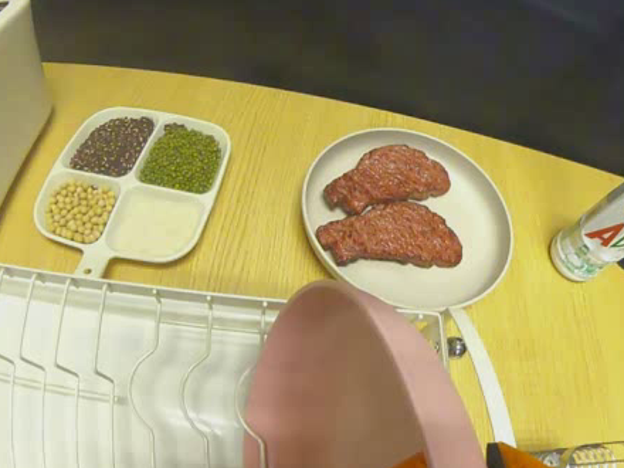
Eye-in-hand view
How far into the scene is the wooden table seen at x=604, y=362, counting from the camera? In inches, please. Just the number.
14.9
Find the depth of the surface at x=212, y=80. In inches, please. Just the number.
20.0
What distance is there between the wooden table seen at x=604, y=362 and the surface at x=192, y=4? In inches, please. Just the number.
24.2
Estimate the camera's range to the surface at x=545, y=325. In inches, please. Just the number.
15.6
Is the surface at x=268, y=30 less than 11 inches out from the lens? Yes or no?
no
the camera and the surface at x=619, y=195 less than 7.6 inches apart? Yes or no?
no
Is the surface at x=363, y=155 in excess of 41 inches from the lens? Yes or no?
no
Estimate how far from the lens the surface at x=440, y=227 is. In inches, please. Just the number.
16.2
